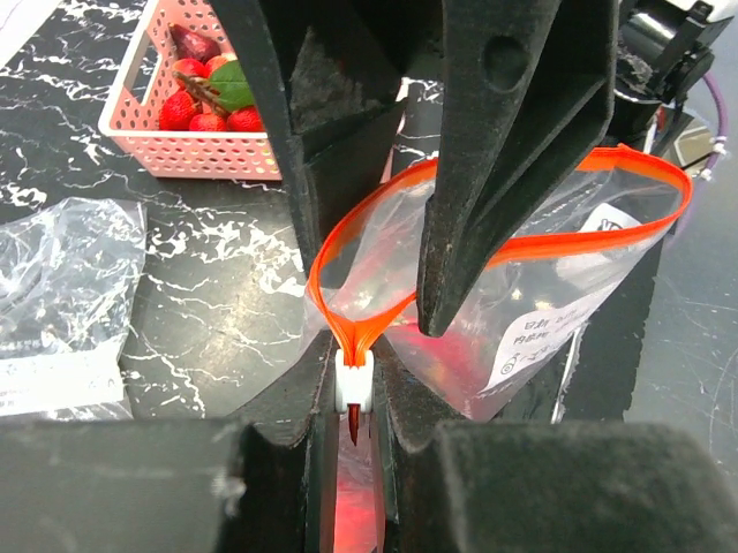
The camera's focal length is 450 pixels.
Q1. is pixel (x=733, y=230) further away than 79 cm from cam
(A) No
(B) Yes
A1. A

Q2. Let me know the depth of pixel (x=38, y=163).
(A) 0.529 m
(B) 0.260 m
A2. A

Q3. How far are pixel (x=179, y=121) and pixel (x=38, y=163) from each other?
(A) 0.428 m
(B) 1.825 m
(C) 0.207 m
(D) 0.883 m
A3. C

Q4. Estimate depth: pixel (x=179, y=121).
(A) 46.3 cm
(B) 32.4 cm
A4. A

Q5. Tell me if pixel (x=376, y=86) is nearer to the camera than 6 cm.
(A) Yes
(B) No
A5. B

